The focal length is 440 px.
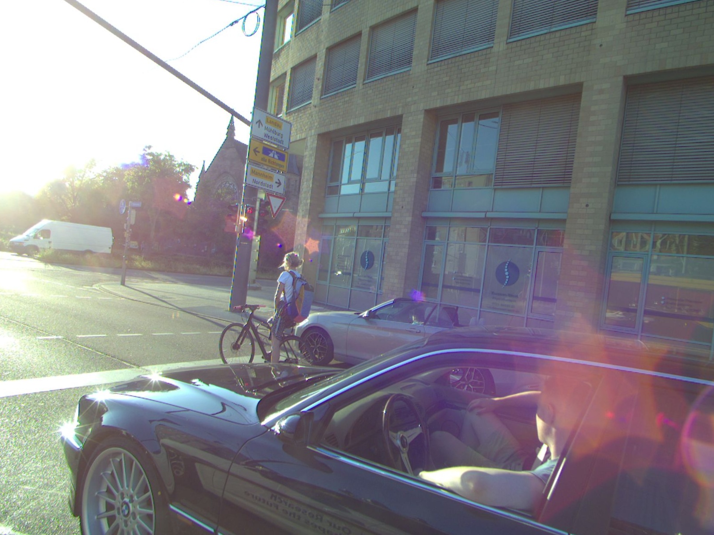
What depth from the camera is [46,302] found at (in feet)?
34.7

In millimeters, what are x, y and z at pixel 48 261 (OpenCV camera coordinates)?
(-17728, -317, 24740)

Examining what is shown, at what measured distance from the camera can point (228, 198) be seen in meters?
55.0

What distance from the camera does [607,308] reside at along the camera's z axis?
11.4 m

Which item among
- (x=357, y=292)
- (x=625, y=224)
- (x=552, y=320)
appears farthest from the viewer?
(x=357, y=292)

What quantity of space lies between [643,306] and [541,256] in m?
2.69

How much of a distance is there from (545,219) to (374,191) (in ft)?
29.6

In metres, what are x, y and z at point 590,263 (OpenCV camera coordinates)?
(5.76, -0.10, 11.06)

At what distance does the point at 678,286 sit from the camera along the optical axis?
421 inches

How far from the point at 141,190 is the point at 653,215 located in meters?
45.6

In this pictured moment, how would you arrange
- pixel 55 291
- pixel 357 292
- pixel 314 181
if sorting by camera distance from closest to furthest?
pixel 55 291 → pixel 357 292 → pixel 314 181

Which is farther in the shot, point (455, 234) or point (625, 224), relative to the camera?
point (455, 234)

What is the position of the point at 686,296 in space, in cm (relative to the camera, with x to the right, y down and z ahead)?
(774, 66, 1058)

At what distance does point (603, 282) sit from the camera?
11386mm

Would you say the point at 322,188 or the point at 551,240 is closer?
the point at 551,240

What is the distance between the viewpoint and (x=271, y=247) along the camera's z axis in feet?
204

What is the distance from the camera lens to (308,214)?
1845 cm

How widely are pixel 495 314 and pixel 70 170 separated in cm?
8636

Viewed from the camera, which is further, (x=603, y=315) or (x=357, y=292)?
(x=357, y=292)

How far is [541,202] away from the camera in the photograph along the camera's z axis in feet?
41.3

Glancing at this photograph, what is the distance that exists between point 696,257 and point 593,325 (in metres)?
2.67

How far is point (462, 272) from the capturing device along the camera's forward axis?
13989 mm

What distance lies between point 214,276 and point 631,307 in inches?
1190
